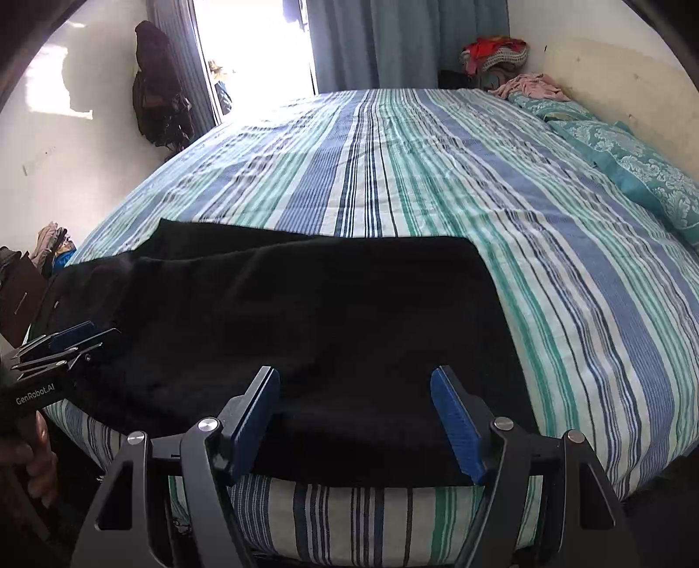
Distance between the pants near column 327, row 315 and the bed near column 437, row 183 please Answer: My estimate is 26.8 cm.
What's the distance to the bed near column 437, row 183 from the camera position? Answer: Somewhere near 33.4 cm.
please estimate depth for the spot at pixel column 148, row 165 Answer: I'd estimate 161.8 cm.
